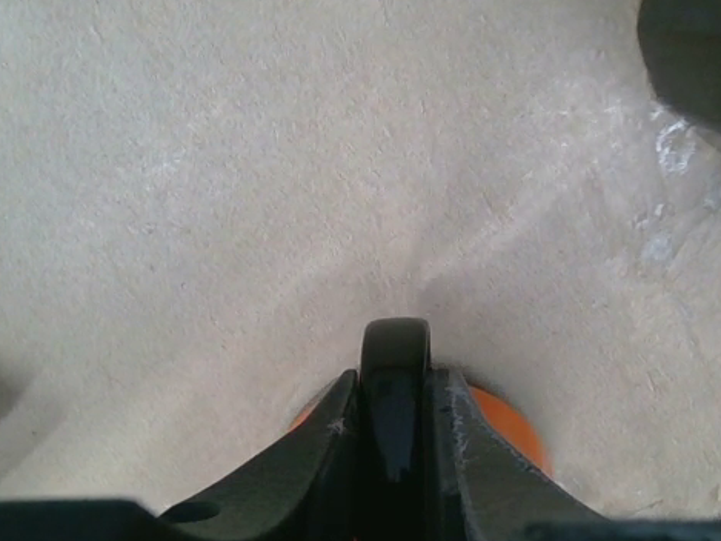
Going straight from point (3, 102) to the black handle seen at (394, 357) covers 11.2 cm.
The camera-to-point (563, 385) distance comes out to 19.6 cm.
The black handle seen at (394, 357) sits 14.0 cm from the camera.
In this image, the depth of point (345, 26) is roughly 15.7 cm.
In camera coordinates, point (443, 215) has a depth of 17.5 cm.
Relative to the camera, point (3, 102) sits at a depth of 16.8 cm.
